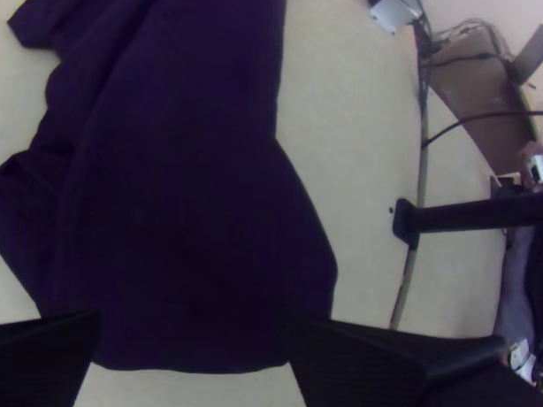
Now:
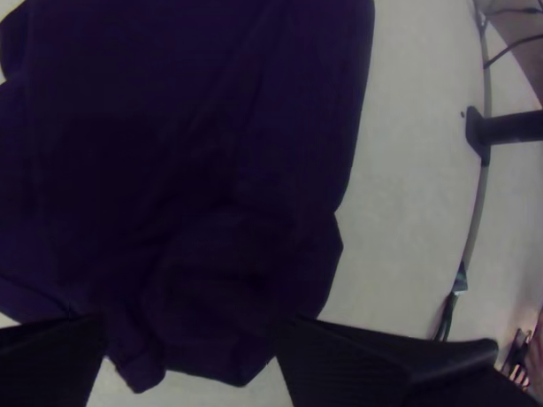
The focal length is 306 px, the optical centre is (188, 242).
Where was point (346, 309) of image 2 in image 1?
[270, 397]
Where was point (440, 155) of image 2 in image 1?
[362, 256]
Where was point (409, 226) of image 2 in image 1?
hidden
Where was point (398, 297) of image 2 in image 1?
hidden
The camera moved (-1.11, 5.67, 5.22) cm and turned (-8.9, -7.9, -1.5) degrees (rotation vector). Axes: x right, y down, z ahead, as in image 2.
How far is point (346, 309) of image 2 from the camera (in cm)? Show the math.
In image 1: (270, 397)
Lens distortion: too large to triangulate
Estimated depth ≈ 20.5 cm
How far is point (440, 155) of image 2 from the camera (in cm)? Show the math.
In image 1: (362, 256)
Lens distortion: too large to triangulate
Estimated depth ≈ 19.4 cm
